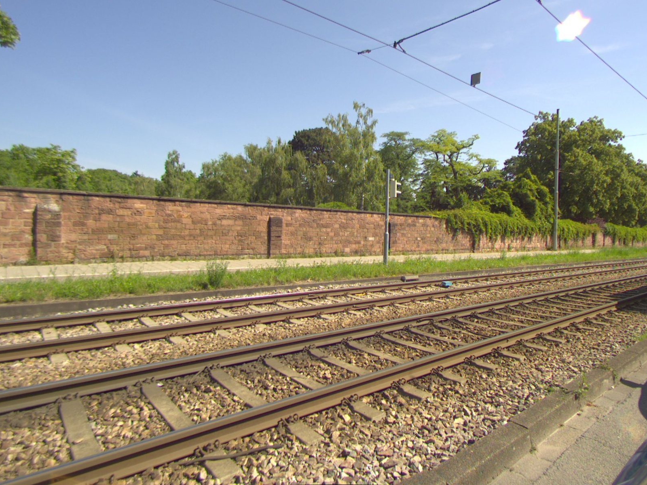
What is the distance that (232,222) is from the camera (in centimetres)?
1501

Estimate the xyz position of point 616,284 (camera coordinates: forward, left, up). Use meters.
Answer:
(12.59, -9.47, -1.30)

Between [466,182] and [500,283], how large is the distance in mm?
35720

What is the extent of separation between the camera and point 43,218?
11.5m

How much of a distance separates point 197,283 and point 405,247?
46.7 ft

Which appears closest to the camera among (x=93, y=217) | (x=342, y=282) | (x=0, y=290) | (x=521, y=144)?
(x=0, y=290)

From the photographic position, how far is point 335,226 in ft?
59.2

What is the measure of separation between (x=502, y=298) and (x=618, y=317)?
93.5 inches

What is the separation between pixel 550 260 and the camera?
19061 millimetres

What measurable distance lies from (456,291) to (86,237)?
35.1 ft

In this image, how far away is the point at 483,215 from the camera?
2510 centimetres

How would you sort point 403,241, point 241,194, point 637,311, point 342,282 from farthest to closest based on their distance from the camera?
point 241,194 > point 403,241 > point 342,282 > point 637,311

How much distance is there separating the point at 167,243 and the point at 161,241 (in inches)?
7.5

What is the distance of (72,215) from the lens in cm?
1199

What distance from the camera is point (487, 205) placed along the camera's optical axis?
2886 centimetres

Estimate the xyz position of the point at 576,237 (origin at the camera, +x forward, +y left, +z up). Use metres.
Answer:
(38.03, -24.64, 0.41)

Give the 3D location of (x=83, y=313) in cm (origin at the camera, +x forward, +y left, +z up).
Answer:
(694, 404, -115)

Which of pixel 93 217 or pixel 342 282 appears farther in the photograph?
pixel 93 217

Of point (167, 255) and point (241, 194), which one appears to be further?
point (241, 194)

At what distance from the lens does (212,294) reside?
8.42 m

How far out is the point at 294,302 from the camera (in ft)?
27.9

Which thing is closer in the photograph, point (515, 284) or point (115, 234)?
point (515, 284)

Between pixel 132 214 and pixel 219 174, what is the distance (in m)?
51.8
